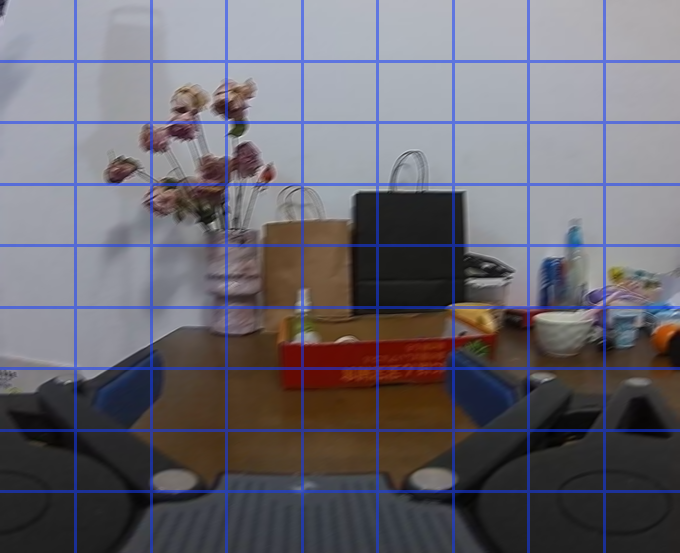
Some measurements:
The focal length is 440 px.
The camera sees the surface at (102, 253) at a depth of 1.095 metres.
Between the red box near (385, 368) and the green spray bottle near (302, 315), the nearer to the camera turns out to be the red box.
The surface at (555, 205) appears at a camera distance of 1.095 metres.
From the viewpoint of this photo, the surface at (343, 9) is 1.048 metres away.
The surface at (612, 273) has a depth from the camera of 1.043 metres.
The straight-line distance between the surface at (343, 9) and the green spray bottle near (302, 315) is 0.833 metres.
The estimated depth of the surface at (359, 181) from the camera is 1.087 metres.
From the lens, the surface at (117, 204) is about 1.085 metres away.
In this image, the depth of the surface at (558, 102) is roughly 1.072 metres.
